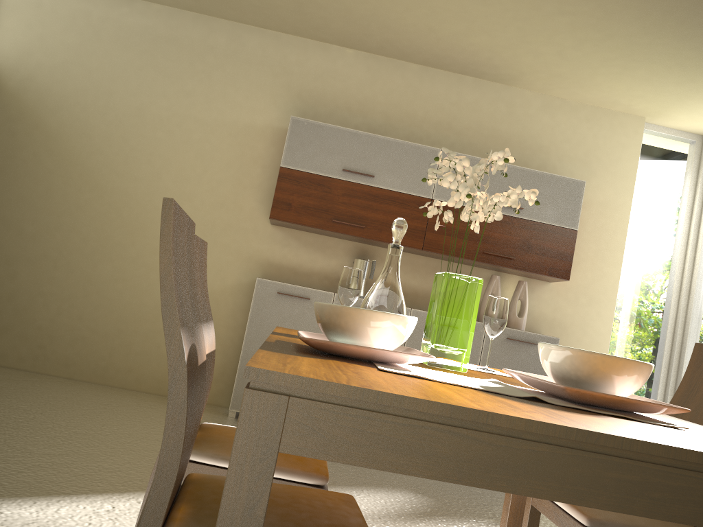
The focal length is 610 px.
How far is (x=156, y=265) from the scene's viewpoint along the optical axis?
4.69 metres

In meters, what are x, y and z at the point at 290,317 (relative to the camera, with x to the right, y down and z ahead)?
(-0.44, 0.39, 4.41)

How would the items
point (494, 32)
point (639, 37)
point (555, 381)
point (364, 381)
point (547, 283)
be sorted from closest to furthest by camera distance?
point (364, 381)
point (555, 381)
point (639, 37)
point (494, 32)
point (547, 283)

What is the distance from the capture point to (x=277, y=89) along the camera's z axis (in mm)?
4864

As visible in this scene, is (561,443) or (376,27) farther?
(376,27)

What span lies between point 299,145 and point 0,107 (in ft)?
7.64

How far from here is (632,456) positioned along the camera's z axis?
838 millimetres

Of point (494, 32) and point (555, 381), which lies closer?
point (555, 381)

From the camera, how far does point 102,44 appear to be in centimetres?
476

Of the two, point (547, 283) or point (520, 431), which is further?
point (547, 283)

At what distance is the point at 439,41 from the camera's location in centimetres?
452

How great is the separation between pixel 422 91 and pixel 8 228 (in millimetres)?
3392

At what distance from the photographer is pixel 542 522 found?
10.6 ft

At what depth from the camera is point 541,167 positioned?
5.03 metres

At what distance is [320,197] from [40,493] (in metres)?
2.75

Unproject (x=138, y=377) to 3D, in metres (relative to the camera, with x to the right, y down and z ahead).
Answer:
(-1.62, 0.86, 4.62)

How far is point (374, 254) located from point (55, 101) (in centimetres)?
274

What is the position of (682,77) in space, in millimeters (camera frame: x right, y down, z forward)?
(2360, -1328, 4337)

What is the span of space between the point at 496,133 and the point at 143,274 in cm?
304

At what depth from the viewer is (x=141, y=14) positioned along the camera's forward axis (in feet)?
15.8

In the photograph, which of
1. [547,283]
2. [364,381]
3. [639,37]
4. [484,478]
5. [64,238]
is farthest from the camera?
[547,283]

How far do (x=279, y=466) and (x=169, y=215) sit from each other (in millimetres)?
788

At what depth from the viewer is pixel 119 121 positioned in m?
4.73
